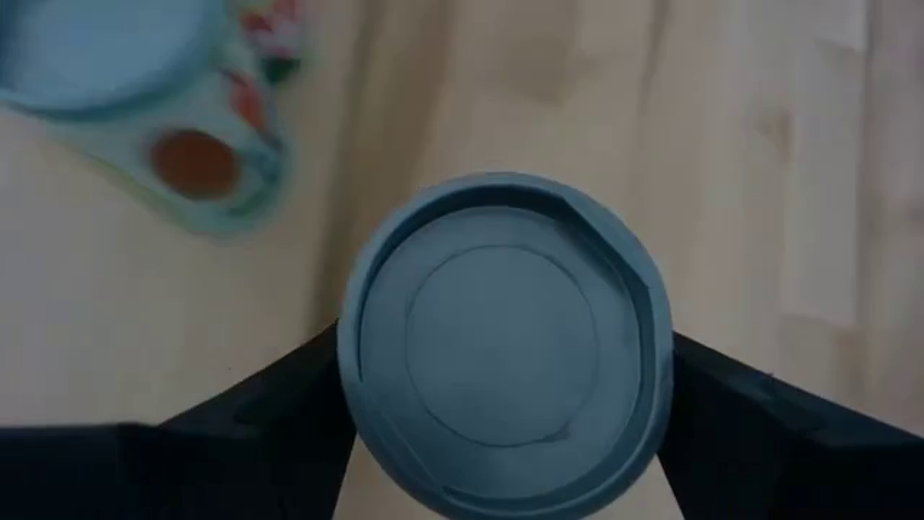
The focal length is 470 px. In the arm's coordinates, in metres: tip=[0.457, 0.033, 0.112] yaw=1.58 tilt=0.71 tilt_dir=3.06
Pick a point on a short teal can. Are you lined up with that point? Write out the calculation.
Short teal can: at (506, 344)
Where the gripper would land, going straight down: (508, 346)
Offset right in the image: about -0.003 m
Offset up in the image: about -0.003 m
Image right, in the arm's axes = (cos(yaw), sin(yaw)) = (cos(1.58), sin(1.58)) = (-0.009, 1.000)
Image up, in the arm's axes = (-sin(yaw), cos(yaw)) = (-1.000, -0.009)
Move = offset right * image right + offset up * image up = -0.003 * (-0.009, 1.000) + (-0.003) * (-1.000, -0.009) = (0.003, -0.003) m
New position = tip + move = (0.457, 0.033) + (0.003, -0.003) = (0.460, 0.030) m
Length of the move = sqrt(0.003^2 + (-0.003)^2) = 0.004 m
Lined up (within 0.02 m)? 0.004 < 0.02, so yes
